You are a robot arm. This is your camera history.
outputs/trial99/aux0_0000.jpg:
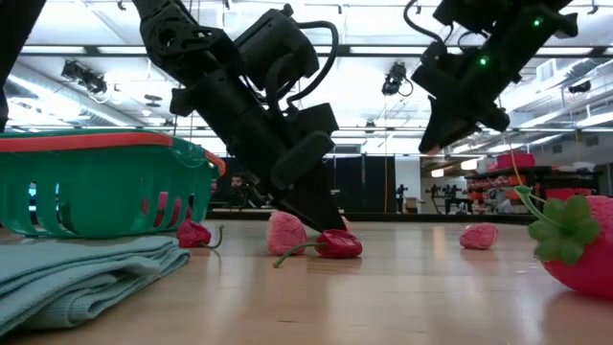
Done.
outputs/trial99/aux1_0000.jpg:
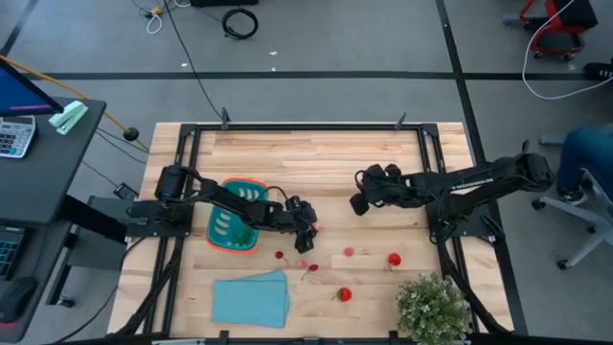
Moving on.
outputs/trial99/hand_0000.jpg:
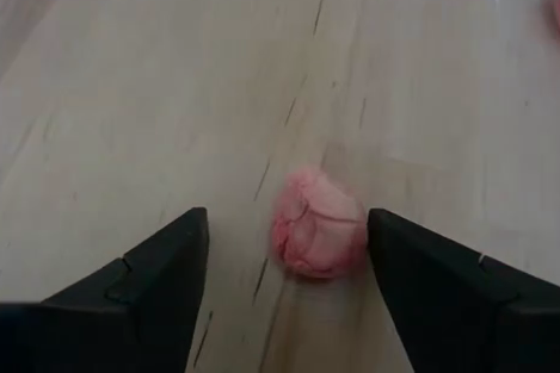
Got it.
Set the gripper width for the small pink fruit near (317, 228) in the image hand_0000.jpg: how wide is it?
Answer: 2.5 cm
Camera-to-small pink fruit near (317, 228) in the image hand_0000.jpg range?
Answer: 10.0 cm
